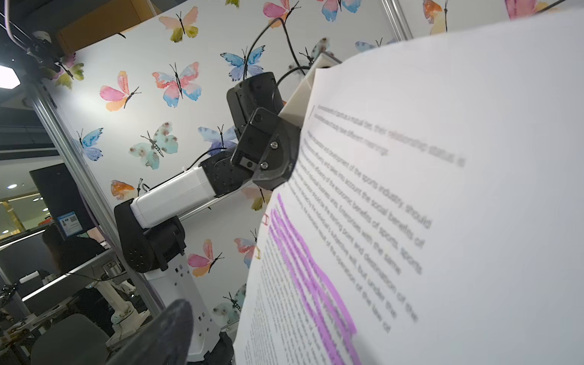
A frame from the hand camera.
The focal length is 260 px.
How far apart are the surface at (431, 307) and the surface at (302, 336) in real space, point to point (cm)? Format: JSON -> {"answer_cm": 7.5}
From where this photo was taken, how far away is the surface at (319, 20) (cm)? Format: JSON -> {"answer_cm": 75.9}
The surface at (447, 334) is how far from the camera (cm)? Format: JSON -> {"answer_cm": 6.5}
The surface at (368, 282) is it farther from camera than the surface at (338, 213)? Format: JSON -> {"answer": false}
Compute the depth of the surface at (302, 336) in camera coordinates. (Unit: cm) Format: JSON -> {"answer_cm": 12.5}
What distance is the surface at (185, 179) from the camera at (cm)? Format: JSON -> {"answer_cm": 39.2}
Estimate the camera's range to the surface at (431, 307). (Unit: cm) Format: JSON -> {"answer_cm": 6.8}
